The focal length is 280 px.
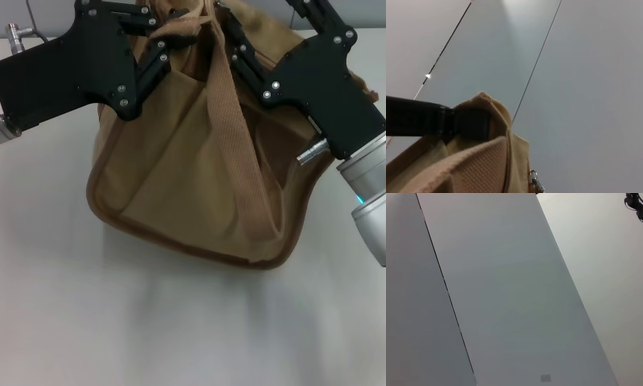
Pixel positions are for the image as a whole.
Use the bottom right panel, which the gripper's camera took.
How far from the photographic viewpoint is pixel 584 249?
2112 mm

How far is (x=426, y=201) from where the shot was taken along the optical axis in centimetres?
96.5

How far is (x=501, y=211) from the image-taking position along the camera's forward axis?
96.7 cm

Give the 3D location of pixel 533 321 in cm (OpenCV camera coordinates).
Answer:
(6.1, 10.3, 89.1)

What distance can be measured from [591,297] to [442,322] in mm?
1432

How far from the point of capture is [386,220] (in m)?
0.789

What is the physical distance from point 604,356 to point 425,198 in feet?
2.583

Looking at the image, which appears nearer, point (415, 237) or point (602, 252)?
point (415, 237)

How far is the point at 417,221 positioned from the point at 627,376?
5.291ft

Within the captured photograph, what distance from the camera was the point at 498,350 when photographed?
2.839 ft

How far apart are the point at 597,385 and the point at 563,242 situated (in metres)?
1.494

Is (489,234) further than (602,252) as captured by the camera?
No

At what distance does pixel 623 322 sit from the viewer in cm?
191.5

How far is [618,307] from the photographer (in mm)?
1943

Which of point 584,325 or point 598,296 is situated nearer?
point 584,325

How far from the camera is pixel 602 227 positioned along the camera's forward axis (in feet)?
6.852

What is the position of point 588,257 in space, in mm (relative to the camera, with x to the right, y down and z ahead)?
(540, -233, 2090)

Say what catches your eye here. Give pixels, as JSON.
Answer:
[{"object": "dark fixture", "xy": [639, 204]}]
